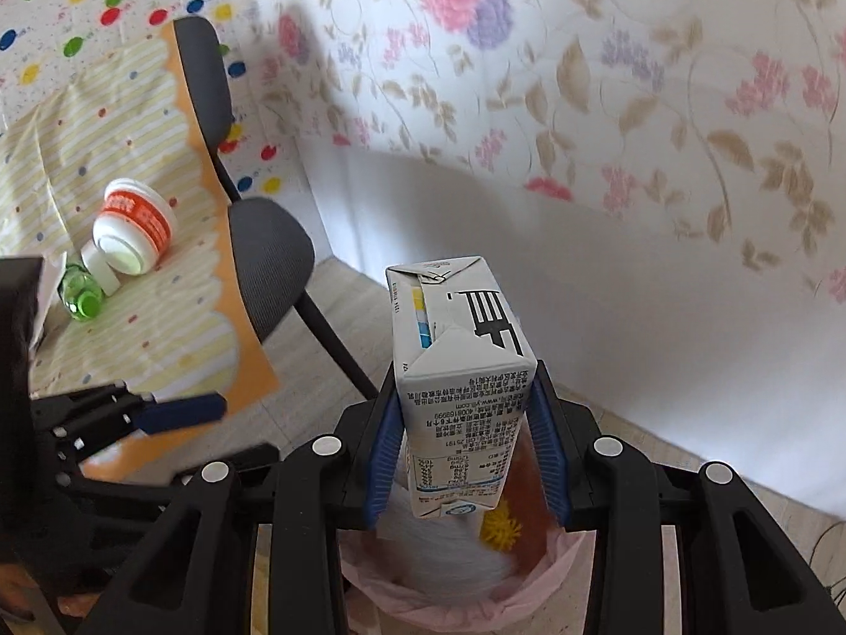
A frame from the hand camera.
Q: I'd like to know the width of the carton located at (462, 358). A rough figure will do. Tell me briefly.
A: Something like 4 centimetres.
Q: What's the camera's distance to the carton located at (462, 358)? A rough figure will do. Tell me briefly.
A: About 11 centimetres.
